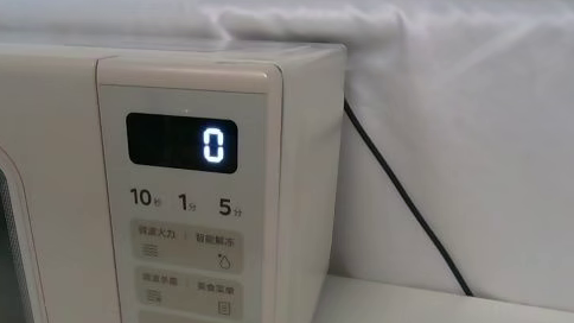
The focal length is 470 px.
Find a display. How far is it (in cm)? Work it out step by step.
Pixel: (163, 140)
Endpoints: (179, 168), (183, 117)
Size in the image = √((183 − 179)² + (168 − 117)²) = 51 px
True size ≈ 2.3 cm
Distance from the camera = focal length × true size ÷ size in the image = 470 × 2.3 ÷ 51 = 21.2 cm
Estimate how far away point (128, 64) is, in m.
0.20
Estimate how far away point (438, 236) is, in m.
0.50
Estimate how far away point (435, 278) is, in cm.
51.9
